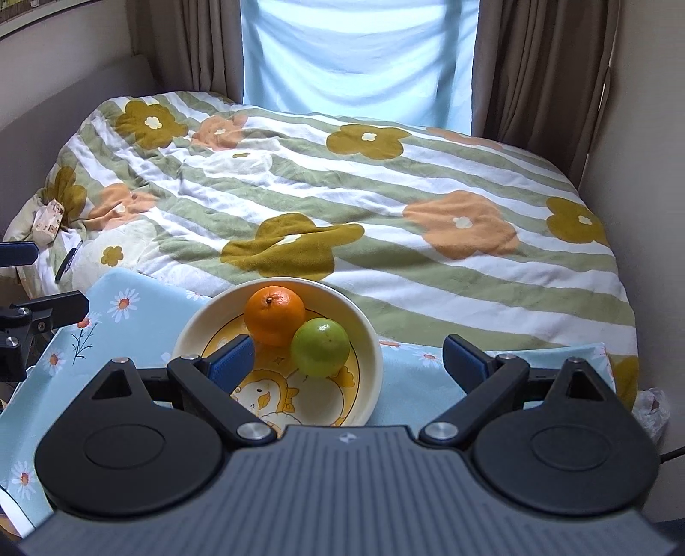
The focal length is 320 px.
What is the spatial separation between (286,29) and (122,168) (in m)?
0.963

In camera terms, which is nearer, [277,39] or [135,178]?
[135,178]

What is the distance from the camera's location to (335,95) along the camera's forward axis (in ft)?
4.479

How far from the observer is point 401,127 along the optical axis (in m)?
1.089

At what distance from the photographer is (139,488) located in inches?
1.36

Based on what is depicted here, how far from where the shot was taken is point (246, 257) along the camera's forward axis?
0.646 meters

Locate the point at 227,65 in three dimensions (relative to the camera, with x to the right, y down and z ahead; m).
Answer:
(-0.587, -0.982, 1.275)

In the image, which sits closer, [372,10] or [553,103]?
[553,103]

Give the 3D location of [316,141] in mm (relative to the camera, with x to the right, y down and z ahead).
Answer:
(-101, -409, 1008)

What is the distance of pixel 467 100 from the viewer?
4.108 feet

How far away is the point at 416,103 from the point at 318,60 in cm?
50.4

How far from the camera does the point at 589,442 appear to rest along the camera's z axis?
4.2cm

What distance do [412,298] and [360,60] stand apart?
117.7 centimetres

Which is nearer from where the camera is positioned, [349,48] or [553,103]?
[553,103]

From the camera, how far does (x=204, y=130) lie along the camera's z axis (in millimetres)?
1113

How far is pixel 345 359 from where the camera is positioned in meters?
0.275

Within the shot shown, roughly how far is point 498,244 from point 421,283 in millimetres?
230

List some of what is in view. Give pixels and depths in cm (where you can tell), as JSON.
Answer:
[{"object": "cream bowl", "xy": [197, 329], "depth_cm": 29.8}, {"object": "crinkled plastic bag", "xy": [650, 410]}, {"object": "green fruit", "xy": [320, 347], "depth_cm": 26.4}, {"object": "orange", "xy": [274, 315], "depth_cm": 28.6}]
